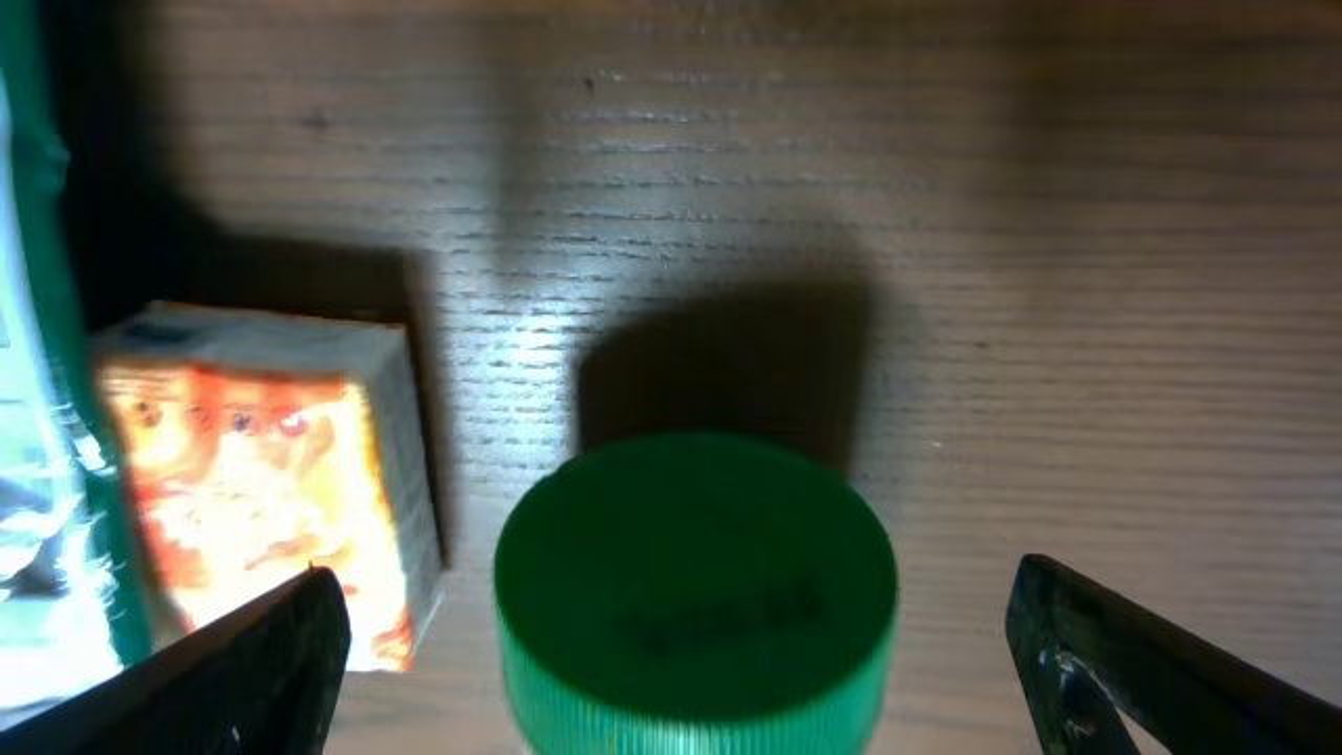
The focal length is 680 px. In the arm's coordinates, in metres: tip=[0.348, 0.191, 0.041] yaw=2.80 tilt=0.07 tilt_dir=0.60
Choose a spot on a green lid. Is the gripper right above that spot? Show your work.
Green lid: pixel (697, 556)
Going straight down, the gripper lands at: (664, 612)
Gap right in the picture ≈ 0.005 m
Gap up in the picture ≈ -0.001 m
Picture right, in the arm's axes = (cos(yaw), sin(yaw)) = (cos(2.80), sin(2.80)) = (-0.942, 0.335)
Picture up, in the arm's axes = (-sin(yaw), cos(yaw)) = (-0.335, -0.942)
Move = gap right * picture right + gap up * picture up = 0.005 * (-0.942, 0.335) + (-0.001) * (-0.335, -0.942) = (-0.004, 0.003) m
Target = tip + move = (0.348, 0.191) + (-0.004, 0.003) = (0.344, 0.194) m
Length of the move = sqrt((-0.004)^2 + 0.003^2) = 0.005 m
Lined up (within 0.02 m)? 0.005 < 0.02, so yes
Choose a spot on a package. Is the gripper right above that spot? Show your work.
Package: pixel (258, 399)
Going straight down, the gripper lands at: (664, 612)
Gap right in the picture ≈ -0.067 m
Gap up in the picture ≈ 0.020 m
Picture right, in the arm's axes = (cos(yaw), sin(yaw)) = (cos(2.80), sin(2.80)) = (-0.942, 0.335)
Picture up, in the arm's axes = (-sin(yaw), cos(yaw)) = (-0.335, -0.942)
Move = gap right * picture right + gap up * picture up = -0.067 * (-0.942, 0.335) + 0.020 * (-0.335, -0.942) = (0.056, -0.041) m
Target = tip + move = (0.348, 0.191) + (0.056, -0.041) = (0.404, 0.150) m
Length of the move = sqrt(0.056^2 + (-0.041)^2) = 0.069 m
Lined up (within 0.02 m)? 0.069 >= 0.02, so no
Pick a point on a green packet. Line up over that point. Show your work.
Green packet: pixel (72, 600)
Going straight down, the gripper lands at: (664, 612)
Gap right in the picture ≈ -0.105 m
Gap up in the picture ≈ -0.016 m
Picture right, in the arm's axes = (cos(yaw), sin(yaw)) = (cos(2.80), sin(2.80)) = (-0.942, 0.335)
Picture up, in the arm's axes = (-sin(yaw), cos(yaw)) = (-0.335, -0.942)
Move = gap right * picture right + gap up * picture up = -0.105 * (-0.942, 0.335) + (-0.016) * (-0.335, -0.942) = (0.104, -0.020) m
Target = tip + move = (0.348, 0.191) + (0.104, -0.020) = (0.452, 0.171) m
Length of the move = sqrt(0.104^2 + (-0.020)^2) = 0.106 m
Already lined up (within 0.02 m)? 0.106 >= 0.02, so no
